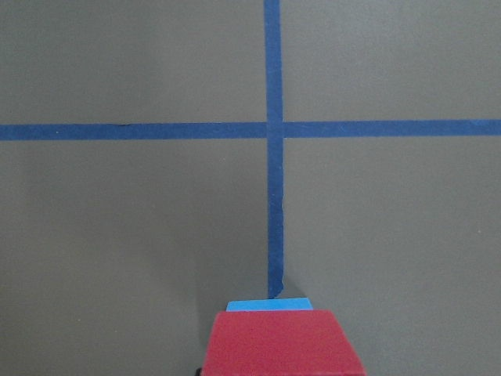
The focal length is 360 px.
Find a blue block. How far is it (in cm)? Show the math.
Position in the image: (269, 304)
Opposite edges: (227, 306), (311, 303)
Size in pixels = √((311 − 227)² + (306 − 303)²) = 84 px
Physical size ≈ 5.0 cm
Depth = focal length × physical size ÷ size in pixels = 360 × 5.0 ÷ 84 = 21.4 cm
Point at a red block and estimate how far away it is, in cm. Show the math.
Position in the image: (282, 345)
Opposite edges: (209, 343), (349, 343)
Size in pixels = 349 − 209 = 140 px
Physical size ≈ 5.3 cm
Depth = focal length × physical size ÷ size in pixels = 360 × 5.3 ÷ 140 = 13.6 cm
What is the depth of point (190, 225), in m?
0.227
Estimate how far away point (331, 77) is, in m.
0.225
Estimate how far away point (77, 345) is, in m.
0.228
